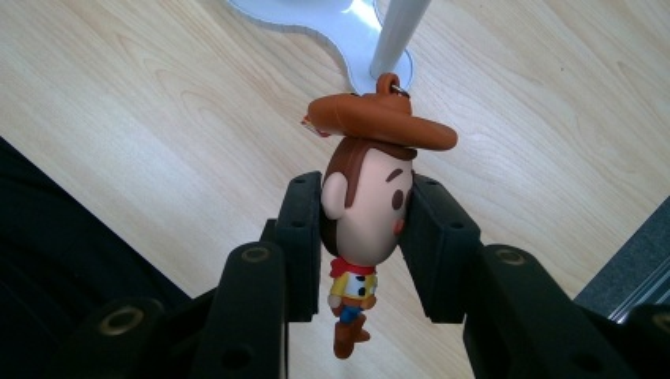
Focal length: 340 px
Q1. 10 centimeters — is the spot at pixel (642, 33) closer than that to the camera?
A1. No

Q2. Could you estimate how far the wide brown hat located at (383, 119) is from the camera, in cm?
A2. Depth: 8.5 centimeters.

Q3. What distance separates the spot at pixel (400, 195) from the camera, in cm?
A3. 9.7 centimeters or so.

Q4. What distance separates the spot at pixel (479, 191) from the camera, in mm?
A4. It's about 316 millimeters away.

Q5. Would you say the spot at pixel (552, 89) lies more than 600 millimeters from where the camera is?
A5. No

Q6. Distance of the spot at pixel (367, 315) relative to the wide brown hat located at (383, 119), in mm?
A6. My estimate is 272 millimeters.

